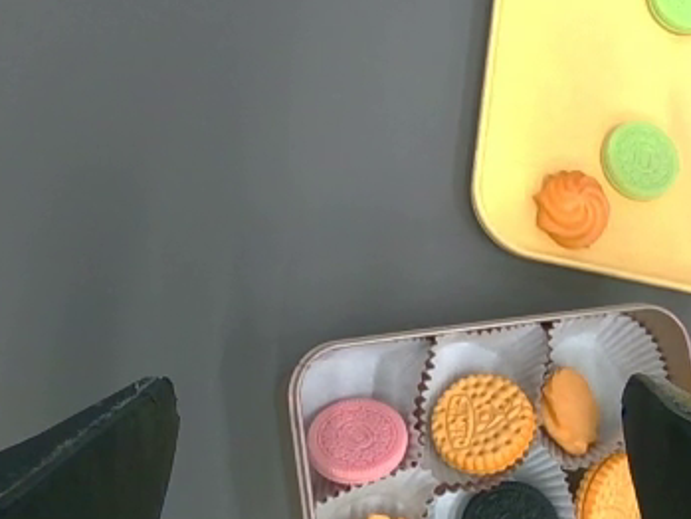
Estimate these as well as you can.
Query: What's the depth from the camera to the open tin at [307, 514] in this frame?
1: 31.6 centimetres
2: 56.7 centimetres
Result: 1
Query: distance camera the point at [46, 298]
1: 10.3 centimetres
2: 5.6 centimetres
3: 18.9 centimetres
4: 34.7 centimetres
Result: 4
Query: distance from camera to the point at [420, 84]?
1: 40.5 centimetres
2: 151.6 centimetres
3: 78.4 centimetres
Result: 1
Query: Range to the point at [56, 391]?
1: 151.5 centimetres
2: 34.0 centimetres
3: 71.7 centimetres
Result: 2
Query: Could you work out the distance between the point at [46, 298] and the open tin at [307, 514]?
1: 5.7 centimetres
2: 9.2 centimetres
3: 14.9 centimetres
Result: 3
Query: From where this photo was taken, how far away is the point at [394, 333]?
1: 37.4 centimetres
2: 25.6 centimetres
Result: 1
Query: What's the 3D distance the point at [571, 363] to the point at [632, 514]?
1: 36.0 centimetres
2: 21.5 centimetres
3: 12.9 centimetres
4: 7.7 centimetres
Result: 4
